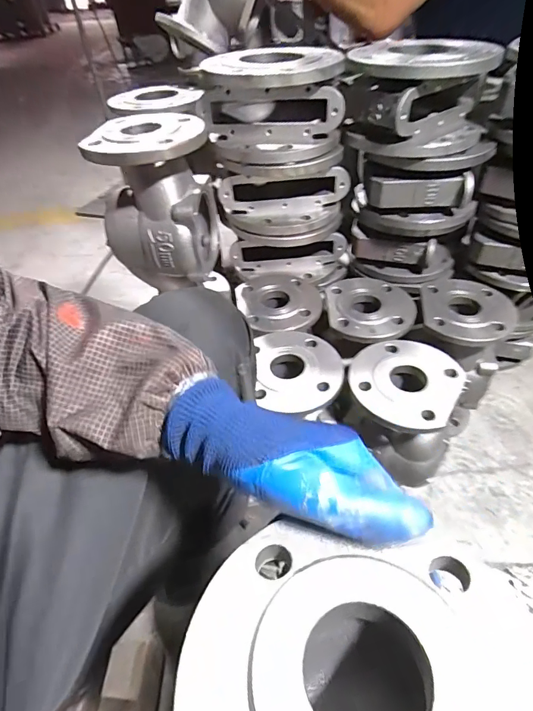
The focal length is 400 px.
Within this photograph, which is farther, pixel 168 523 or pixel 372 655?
pixel 168 523

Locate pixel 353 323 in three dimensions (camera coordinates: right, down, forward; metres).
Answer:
(0.141, -0.052, 0.641)

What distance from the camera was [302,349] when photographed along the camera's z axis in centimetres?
60.7

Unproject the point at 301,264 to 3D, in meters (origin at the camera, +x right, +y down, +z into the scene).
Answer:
(0.070, -0.180, 0.783)

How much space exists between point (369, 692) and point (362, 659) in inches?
0.55

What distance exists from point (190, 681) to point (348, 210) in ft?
2.667

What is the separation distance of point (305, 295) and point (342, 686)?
22.11 inches

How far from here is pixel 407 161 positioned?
0.591 metres

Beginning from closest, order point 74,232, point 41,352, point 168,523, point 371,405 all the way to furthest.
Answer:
1. point 41,352
2. point 168,523
3. point 371,405
4. point 74,232

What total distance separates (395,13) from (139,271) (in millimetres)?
851

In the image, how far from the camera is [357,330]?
24.85 inches

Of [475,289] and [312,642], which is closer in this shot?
[312,642]

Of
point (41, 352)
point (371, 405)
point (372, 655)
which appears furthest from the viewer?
point (371, 405)

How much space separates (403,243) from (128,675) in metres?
0.784

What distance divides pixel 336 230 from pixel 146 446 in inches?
23.91

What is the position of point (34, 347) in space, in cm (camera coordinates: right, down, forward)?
(-15.2, -0.5, 26.0)

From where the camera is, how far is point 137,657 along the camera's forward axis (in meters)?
0.555

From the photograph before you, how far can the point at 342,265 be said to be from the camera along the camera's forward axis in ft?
2.690

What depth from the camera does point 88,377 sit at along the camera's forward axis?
25.7 cm

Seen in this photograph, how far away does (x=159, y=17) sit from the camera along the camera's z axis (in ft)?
2.948

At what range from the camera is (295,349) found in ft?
1.994

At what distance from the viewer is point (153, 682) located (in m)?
0.542

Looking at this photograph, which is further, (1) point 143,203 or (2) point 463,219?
(2) point 463,219
